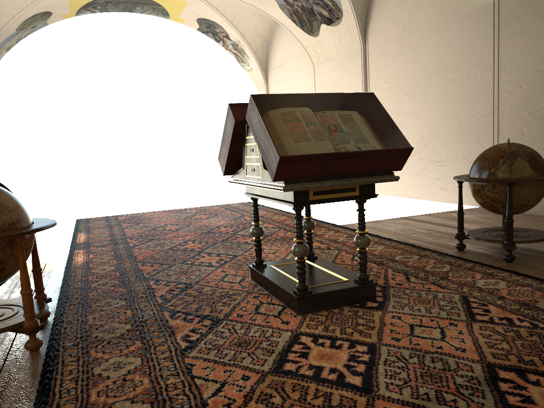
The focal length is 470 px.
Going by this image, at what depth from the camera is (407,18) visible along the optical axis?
11.5 m

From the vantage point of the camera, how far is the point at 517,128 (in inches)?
346

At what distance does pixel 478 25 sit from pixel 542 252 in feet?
18.5

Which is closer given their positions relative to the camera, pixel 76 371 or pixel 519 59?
pixel 76 371

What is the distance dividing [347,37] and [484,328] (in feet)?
38.6

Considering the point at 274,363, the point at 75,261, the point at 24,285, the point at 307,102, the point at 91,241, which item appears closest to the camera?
the point at 274,363

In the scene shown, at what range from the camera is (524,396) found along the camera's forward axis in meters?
2.66

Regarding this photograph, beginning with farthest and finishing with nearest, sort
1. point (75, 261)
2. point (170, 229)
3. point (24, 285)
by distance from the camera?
point (170, 229) > point (75, 261) > point (24, 285)

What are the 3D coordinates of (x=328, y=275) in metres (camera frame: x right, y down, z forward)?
(0.56, 0.62, 4.72)

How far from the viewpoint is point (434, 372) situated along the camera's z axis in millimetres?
2988

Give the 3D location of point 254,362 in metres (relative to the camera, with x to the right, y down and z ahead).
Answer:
(-0.12, 1.04, 3.28)

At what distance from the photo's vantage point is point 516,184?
5.50m

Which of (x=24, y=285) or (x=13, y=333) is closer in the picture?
(x=24, y=285)

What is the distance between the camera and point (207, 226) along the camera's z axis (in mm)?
9426

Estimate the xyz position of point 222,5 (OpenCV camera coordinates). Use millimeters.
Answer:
(-1848, -7818, 17717)

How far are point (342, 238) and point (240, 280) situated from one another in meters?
2.50

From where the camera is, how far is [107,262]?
6.72 m

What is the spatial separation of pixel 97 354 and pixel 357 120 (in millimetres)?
2873

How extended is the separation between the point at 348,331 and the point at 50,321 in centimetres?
280

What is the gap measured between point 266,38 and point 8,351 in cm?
1792

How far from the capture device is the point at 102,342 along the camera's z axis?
382 cm

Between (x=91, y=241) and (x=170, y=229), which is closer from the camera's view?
(x=91, y=241)

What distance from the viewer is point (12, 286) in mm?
5824
